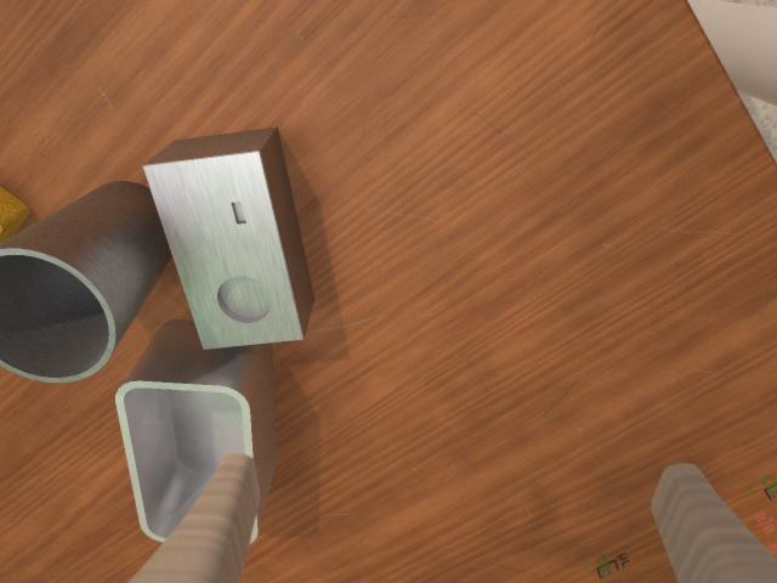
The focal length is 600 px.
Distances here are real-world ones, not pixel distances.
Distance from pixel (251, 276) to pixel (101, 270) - 7.2 cm
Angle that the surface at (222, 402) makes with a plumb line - 90°
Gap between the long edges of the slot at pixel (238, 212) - 0.5 cm
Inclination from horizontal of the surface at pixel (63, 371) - 86°
